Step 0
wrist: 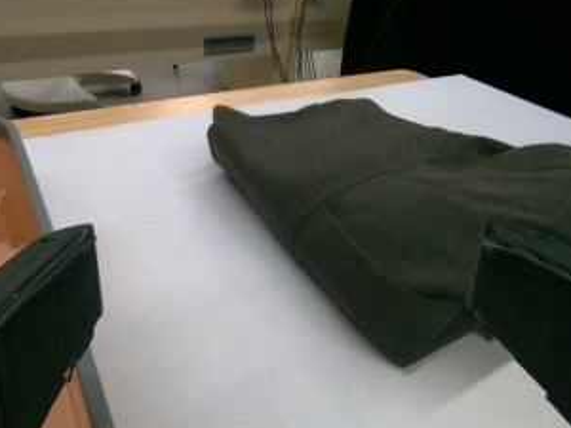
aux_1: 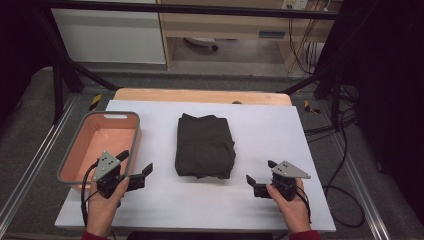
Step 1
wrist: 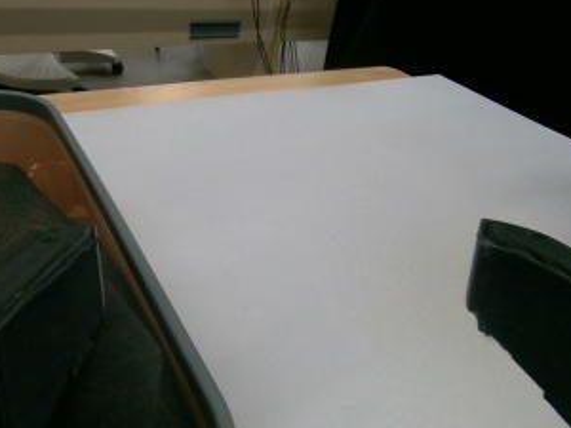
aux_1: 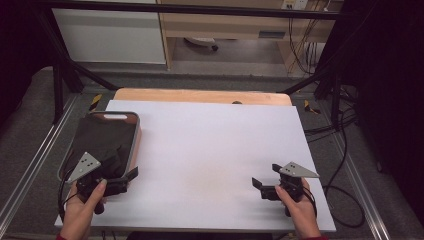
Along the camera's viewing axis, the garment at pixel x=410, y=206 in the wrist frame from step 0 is 244 millimeters out.
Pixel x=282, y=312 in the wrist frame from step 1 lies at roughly 259 millimeters from the camera.
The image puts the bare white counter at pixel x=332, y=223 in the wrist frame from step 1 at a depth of 342 millimeters.
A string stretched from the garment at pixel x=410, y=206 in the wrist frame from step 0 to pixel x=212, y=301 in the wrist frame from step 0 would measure 127 millimeters.
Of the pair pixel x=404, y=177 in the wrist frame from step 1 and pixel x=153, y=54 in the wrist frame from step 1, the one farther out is pixel x=153, y=54 in the wrist frame from step 1.
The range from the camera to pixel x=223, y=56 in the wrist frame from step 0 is 1547 millimeters.
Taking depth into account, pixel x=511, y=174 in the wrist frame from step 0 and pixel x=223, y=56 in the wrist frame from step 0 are 1439 millimeters apart.
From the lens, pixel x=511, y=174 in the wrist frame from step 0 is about 282 millimeters away.
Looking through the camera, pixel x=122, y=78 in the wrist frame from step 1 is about 1928 millimeters away.
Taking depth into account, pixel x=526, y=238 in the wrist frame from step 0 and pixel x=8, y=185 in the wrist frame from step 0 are 256 millimeters apart.
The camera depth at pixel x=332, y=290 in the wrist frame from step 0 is 244 millimeters.
